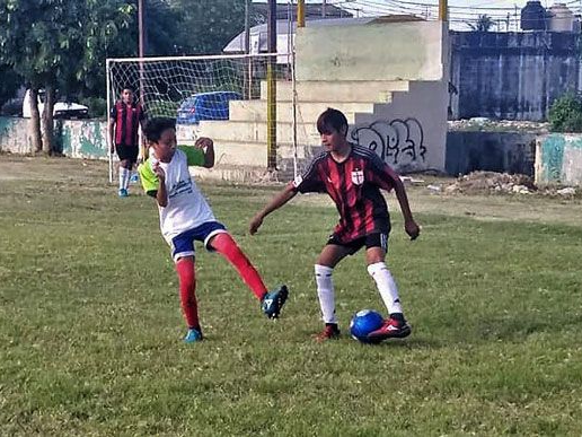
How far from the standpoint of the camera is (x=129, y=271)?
424 inches

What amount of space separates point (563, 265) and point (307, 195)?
358 inches

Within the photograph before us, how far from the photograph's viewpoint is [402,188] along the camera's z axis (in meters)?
7.78

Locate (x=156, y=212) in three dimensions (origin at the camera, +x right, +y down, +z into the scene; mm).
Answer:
(-1877, -79, 16281)

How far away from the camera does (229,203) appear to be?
58.5ft

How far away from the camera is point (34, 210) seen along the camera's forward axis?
16516mm

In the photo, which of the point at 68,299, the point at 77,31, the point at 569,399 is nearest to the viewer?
the point at 569,399

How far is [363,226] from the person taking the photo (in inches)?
306

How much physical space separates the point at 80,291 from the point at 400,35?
54.5ft

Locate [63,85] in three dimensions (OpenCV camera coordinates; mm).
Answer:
(-5979, -3502, 30746)

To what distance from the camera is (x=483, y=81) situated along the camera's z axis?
185 ft

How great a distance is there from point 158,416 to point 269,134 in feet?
56.3

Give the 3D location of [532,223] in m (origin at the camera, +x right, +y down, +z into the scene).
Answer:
(3.21, 0.06, 15.57)

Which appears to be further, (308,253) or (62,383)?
(308,253)

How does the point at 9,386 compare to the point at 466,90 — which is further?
the point at 466,90

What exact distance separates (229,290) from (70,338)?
7.14 ft

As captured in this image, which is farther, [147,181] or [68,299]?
[68,299]

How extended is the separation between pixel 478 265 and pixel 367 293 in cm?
188

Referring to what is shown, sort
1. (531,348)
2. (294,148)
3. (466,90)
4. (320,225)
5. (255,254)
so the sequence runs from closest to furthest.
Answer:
(531,348) → (255,254) → (320,225) → (294,148) → (466,90)

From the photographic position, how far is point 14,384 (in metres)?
6.59

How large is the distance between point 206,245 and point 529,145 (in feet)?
53.6

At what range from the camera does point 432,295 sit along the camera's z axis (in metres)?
9.42

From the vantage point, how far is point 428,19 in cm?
2534
